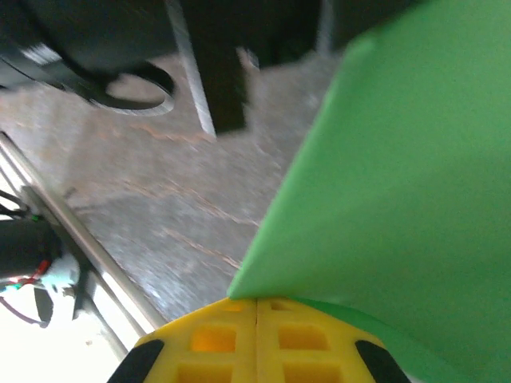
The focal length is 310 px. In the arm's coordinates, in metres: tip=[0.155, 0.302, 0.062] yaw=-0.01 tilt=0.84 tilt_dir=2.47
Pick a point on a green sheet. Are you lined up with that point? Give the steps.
Green sheet: at (386, 227)
Where the gripper would land if lowered straight down: (336, 275)
Offset right in the image ≈ 0.030 m
Offset up in the image ≈ 0.024 m
Image right, in the arm's axes = (cos(yaw), sin(yaw)) = (cos(-0.01), sin(-0.01)) = (1.000, -0.010)
Image up, in the arm's axes = (-sin(yaw), cos(yaw)) = (0.010, 1.000)
Move = offset right * image right + offset up * image up = 0.030 * (1.000, -0.010) + 0.024 * (0.010, 1.000) = (0.030, 0.024) m
New position = tip + move = (0.155, 0.302) + (0.030, 0.024) = (0.185, 0.326) m
Length of the move = sqrt(0.030^2 + 0.024^2) = 0.038 m
Lined up (within 0.02 m)? 0.038 >= 0.02, so no
